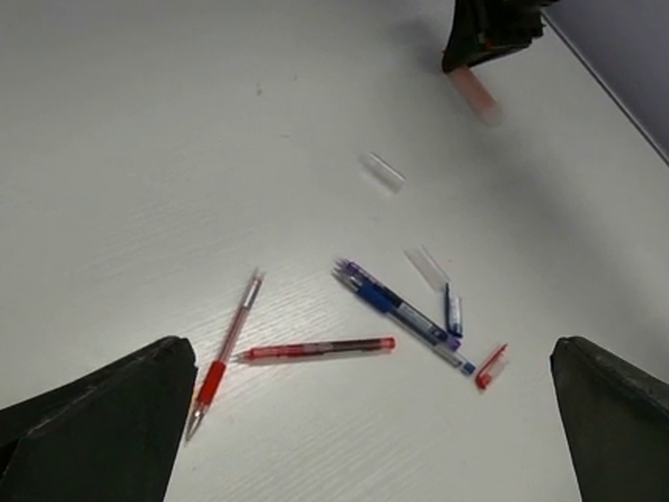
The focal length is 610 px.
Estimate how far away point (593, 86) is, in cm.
77.9
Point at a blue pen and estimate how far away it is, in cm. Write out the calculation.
Position in the image: (362, 287)
Opposite edges: (340, 268), (477, 370)
Size in the image = sqrt((477 - 340)^2 + (370 - 268)^2) = 171 px
True size ≈ 13.6 cm
Distance from the camera = focal length * true size / size in the image = 610 * 13.6 / 171 = 48.5 cm
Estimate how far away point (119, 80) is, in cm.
48.9
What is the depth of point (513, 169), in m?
0.635
